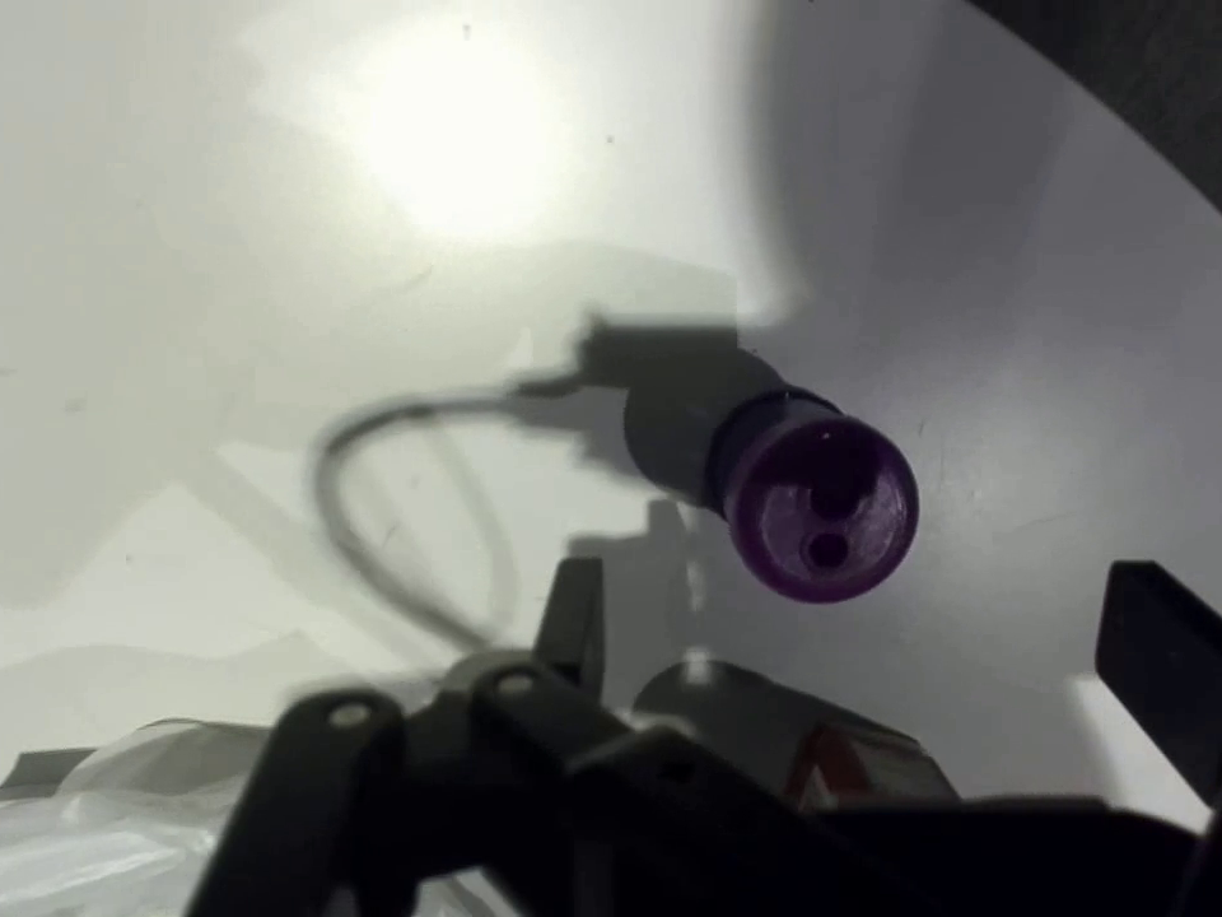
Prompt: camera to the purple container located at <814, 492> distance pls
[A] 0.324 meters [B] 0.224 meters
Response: [B]

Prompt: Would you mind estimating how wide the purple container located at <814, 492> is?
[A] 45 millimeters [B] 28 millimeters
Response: [A]

